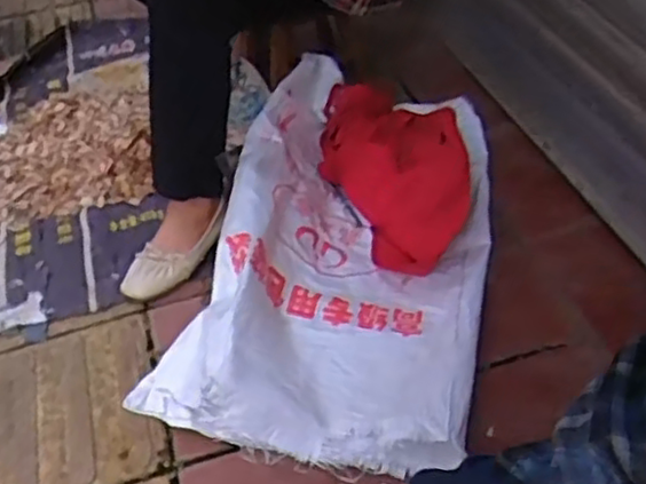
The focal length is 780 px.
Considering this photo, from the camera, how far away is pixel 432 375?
3.589 feet

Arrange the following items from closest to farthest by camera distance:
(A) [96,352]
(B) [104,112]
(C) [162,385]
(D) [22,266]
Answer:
(C) [162,385]
(A) [96,352]
(D) [22,266]
(B) [104,112]

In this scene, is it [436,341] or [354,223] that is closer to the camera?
[436,341]

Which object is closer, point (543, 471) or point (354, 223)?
point (543, 471)

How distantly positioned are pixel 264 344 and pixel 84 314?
34.9 centimetres

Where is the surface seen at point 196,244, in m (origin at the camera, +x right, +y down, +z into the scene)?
(-0.210, 0.004, 1.307)

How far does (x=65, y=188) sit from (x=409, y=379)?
2.549ft

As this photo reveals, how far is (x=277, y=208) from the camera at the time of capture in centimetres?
125.4

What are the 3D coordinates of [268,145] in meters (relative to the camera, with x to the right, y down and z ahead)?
(-0.093, -0.165, 1.344)

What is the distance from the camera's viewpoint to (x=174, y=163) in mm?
1308

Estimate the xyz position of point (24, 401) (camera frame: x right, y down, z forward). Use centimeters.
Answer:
(-42.9, 23.0, 114.2)

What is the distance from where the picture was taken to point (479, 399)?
1.079 meters

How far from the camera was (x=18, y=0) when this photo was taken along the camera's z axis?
7.148ft

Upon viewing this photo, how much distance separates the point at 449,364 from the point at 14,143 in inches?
41.18

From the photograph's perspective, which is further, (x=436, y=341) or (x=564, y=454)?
(x=436, y=341)

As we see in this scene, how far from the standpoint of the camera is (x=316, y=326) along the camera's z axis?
1.142m

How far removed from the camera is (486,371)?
1112 mm

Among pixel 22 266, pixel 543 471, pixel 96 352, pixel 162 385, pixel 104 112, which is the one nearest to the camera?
pixel 543 471

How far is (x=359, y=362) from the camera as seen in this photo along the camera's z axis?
3.648ft

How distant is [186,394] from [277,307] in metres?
0.188

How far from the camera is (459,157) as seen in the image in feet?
4.322

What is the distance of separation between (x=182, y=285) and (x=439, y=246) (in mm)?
433

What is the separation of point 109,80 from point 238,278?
859 millimetres
